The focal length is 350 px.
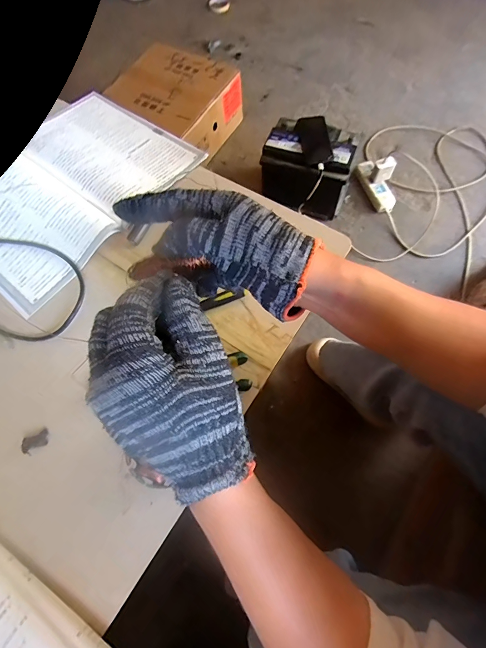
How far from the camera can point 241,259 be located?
231 millimetres

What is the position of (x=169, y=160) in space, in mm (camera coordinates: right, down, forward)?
(-118, -265, 558)

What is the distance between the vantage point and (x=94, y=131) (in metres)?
0.584

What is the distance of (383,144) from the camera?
3.550ft

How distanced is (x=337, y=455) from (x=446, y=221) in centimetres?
70.6

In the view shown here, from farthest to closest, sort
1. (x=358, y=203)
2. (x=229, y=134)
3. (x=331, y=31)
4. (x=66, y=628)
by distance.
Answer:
(x=331, y=31) → (x=229, y=134) → (x=358, y=203) → (x=66, y=628)

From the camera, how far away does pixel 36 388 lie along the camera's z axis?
428mm

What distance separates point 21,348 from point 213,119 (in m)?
0.899

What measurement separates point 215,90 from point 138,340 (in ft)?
3.518

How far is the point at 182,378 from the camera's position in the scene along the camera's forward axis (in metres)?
0.189

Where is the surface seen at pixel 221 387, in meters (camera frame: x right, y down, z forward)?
(-0.012, 0.036, 0.200)

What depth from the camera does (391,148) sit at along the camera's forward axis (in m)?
1.080

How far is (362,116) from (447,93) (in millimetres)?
274

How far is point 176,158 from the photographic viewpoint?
0.557 meters

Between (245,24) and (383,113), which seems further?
(245,24)

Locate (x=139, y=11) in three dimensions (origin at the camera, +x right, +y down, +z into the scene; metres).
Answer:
(-0.442, -1.332, 1.475)

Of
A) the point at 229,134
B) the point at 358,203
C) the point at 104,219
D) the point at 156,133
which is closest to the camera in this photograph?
the point at 104,219

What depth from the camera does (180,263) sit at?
0.817ft

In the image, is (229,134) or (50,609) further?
(229,134)

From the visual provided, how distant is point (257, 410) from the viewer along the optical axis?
0.842 m

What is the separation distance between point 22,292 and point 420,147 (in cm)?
115.6

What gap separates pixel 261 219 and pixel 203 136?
37.25 inches
